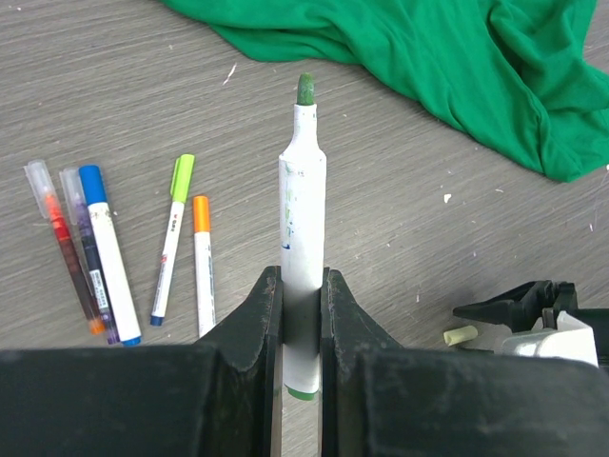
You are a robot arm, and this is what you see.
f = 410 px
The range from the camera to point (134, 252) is 32.9 centimeters.
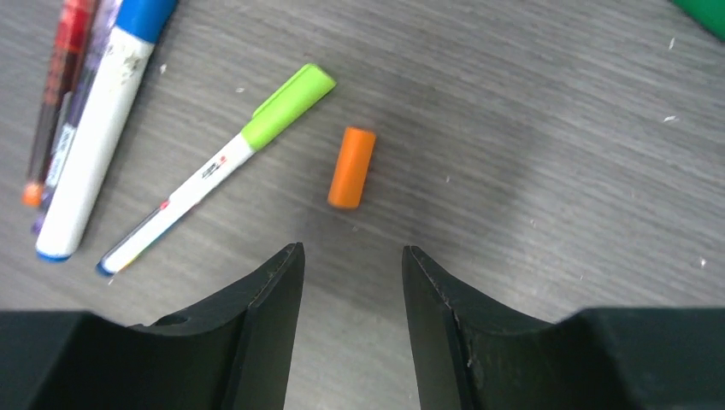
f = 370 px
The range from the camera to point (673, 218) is 13.2 centimeters.
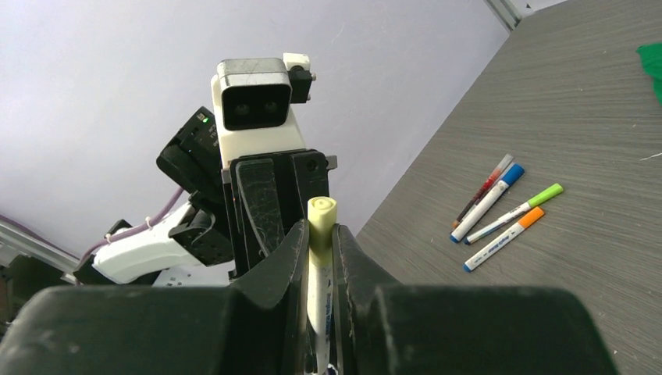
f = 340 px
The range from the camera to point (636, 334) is 27.3 centimeters.
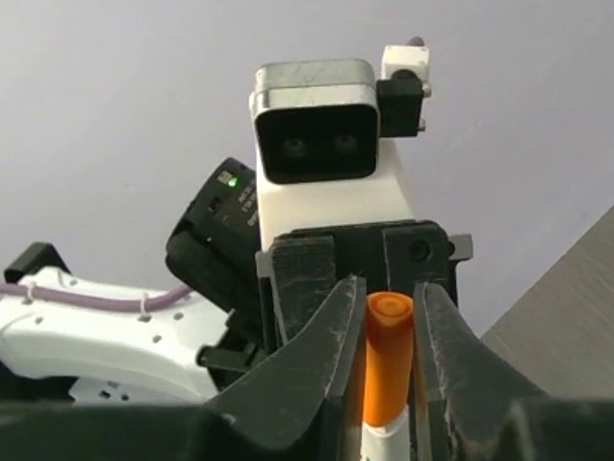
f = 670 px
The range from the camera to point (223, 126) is 75.9 centimeters.
